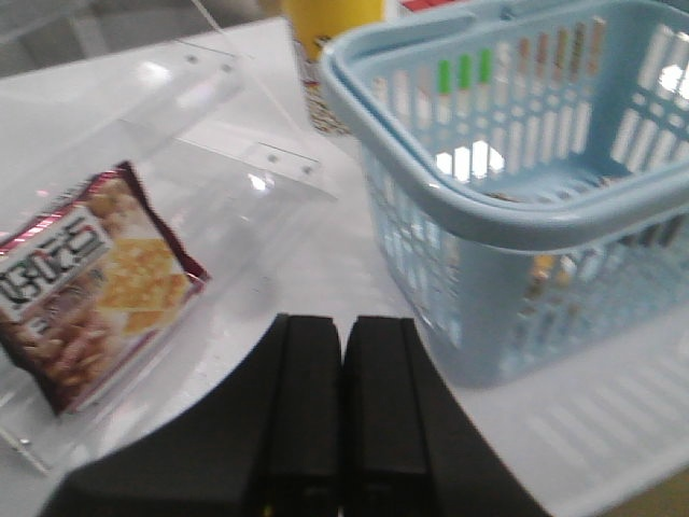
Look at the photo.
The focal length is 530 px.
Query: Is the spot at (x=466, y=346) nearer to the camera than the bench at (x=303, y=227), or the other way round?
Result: spot at (x=466, y=346)
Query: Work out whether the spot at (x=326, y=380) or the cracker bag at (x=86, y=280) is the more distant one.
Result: cracker bag at (x=86, y=280)
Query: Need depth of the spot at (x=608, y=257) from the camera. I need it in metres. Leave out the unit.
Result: 0.310
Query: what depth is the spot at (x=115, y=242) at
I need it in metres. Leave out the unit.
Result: 0.377
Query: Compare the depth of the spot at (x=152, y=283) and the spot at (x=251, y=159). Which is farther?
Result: spot at (x=251, y=159)
